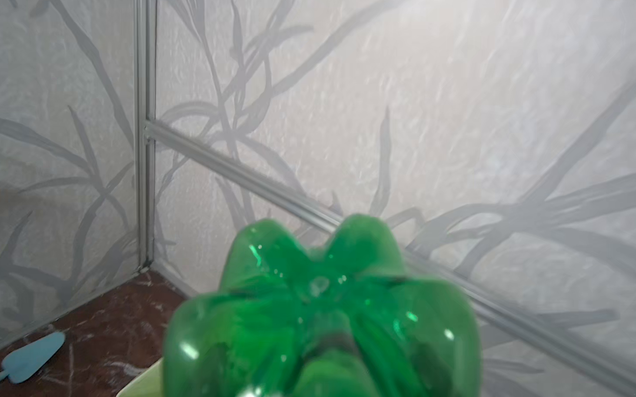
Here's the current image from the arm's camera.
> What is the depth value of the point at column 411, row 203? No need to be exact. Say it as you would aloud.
Forty-eight centimetres.
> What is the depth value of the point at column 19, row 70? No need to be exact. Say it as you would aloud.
Fifty-one centimetres.
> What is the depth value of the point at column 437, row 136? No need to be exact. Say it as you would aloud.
Forty-three centimetres.
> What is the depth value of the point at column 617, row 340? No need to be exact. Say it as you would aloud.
Forty centimetres.
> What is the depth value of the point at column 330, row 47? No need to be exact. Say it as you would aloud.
Forty-seven centimetres.
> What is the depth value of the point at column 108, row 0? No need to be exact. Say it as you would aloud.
Fifty-seven centimetres.
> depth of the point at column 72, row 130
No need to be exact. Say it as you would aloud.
Sixty-one centimetres.
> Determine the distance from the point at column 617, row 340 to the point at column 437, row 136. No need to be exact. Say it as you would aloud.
Thirty-five centimetres.
